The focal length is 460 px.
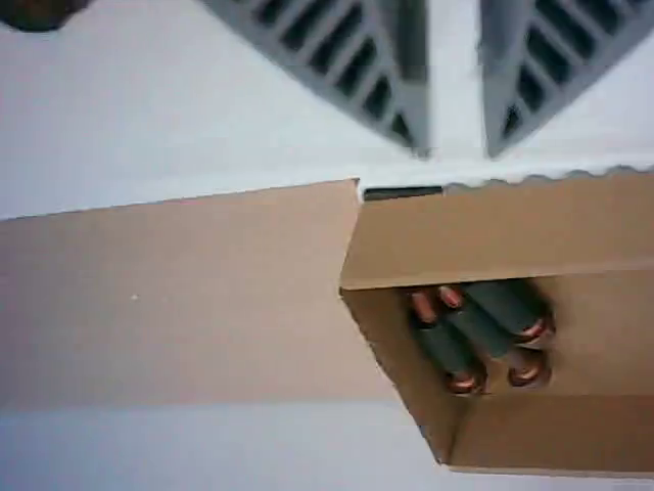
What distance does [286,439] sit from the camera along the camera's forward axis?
259 millimetres

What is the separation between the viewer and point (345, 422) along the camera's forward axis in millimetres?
256

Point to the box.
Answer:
(512, 239)

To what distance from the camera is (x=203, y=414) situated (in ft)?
0.874

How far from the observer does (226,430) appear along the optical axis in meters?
0.264

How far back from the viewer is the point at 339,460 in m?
0.256

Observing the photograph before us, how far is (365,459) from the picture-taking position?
0.254 metres

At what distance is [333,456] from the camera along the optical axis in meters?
0.257
